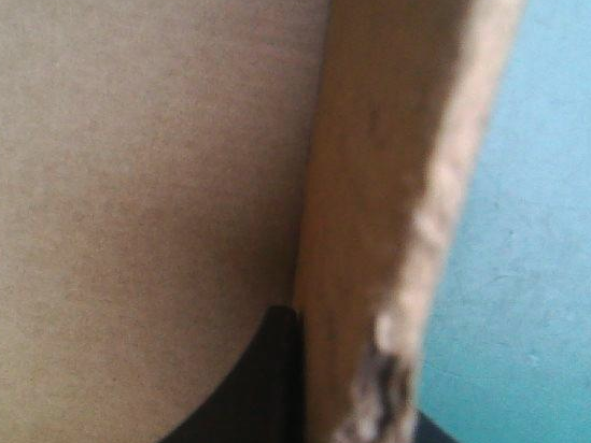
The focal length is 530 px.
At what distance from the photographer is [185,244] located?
0.148 m

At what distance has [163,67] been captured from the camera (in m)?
0.135

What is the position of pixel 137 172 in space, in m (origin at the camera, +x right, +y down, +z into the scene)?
(-0.042, -0.013, 0.142)

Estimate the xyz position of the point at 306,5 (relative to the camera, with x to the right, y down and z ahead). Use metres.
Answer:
(0.003, -0.053, 0.130)

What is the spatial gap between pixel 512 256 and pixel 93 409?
0.133 meters

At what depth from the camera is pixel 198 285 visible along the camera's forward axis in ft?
0.498

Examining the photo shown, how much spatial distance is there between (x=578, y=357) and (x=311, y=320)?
103mm

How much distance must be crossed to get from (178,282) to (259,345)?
2.32 inches

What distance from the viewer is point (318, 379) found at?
9.4cm

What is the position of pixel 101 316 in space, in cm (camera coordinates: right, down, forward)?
(-5.6, 2.7, 15.5)

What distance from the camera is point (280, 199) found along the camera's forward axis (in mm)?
144

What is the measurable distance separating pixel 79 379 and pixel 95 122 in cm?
7.7

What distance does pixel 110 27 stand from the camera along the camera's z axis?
13.2 centimetres

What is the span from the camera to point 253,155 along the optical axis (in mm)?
141

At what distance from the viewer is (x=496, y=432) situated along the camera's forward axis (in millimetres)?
172

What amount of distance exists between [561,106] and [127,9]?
0.381 feet

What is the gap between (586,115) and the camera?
0.473ft
